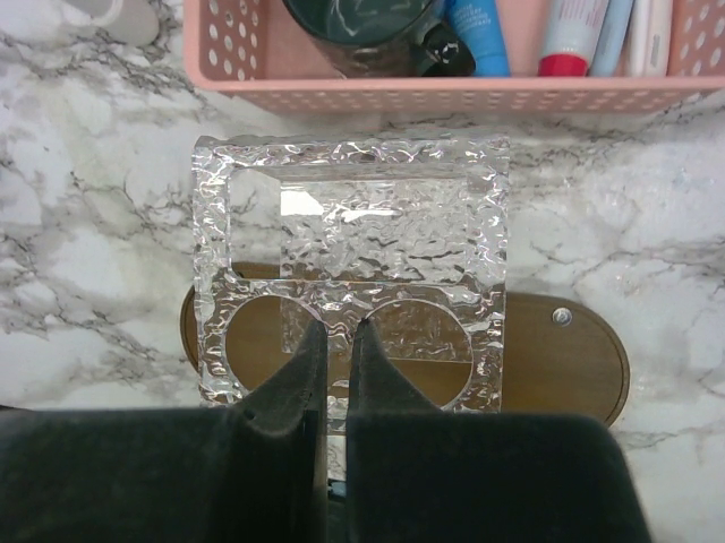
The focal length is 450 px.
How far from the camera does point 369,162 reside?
13.0 centimetres

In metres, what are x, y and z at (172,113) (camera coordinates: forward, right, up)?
(0.350, -0.153, 0.128)

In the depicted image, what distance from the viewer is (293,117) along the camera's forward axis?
328mm

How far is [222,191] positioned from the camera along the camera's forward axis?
142mm

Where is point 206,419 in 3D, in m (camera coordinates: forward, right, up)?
(0.034, -0.012, -0.011)

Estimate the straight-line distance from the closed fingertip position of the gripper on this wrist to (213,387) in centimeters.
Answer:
5.0

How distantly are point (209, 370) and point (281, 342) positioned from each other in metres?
0.027

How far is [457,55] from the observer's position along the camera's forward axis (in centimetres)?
23.3

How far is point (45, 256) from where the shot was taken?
38.7 centimetres

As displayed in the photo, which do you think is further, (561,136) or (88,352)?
(88,352)

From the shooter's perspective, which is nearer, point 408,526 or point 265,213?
point 408,526

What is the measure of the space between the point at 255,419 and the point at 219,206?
8.9 centimetres

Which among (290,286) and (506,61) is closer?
(290,286)

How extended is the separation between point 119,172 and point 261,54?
6.13 inches

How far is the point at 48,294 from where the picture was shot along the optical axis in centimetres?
39.1

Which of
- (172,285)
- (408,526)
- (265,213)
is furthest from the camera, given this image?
(172,285)

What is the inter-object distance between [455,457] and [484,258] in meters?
0.103

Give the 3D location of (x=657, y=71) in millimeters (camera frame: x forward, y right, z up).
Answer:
(265, 176, 123)

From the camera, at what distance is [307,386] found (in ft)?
0.296

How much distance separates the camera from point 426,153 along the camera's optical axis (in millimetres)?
128

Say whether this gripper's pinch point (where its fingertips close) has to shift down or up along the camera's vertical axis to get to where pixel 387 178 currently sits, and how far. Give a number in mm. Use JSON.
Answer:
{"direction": "up", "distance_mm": 48}

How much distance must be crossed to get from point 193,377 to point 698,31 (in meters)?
0.414

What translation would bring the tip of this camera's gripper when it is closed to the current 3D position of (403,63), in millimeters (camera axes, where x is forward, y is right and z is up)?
(113, 28, 145)

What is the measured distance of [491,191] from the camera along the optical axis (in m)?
0.127

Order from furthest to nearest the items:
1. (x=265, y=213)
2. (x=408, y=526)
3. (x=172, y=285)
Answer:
1. (x=172, y=285)
2. (x=265, y=213)
3. (x=408, y=526)

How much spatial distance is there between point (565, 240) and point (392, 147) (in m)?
0.211

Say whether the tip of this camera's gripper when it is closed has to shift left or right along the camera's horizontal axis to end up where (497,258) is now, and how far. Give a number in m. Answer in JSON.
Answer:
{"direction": "right", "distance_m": 0.044}
